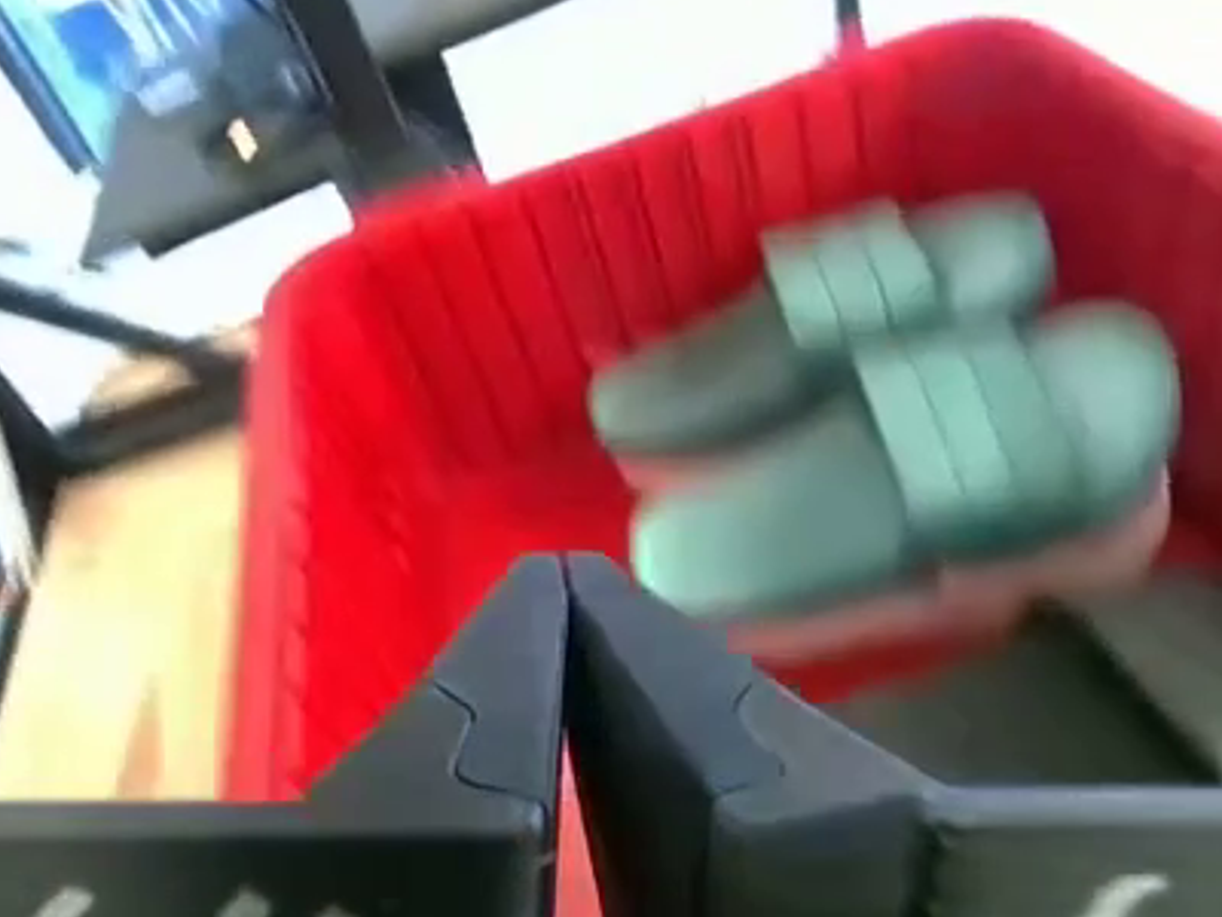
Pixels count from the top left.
Is a leftward sweep from the image centre the one that risks meeting the green slide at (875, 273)?
no
Where should a robot be, right or left of the green slide, to push it away from the side edge of the picture it's nearest?
right
